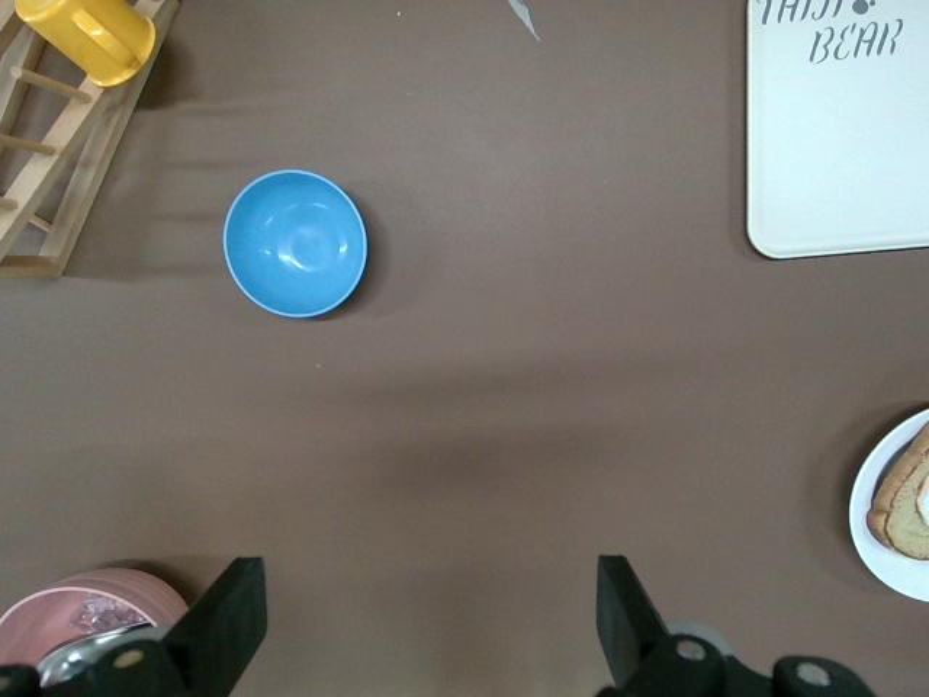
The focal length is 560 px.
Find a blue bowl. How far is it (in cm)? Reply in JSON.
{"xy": [295, 240], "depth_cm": 55.7}
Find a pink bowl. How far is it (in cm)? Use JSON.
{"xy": [34, 625], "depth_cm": 59.8}
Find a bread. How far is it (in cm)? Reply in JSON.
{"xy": [897, 511], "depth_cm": 56.2}
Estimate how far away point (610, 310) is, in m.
0.57
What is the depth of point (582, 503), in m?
0.61
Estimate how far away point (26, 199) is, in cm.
49.1
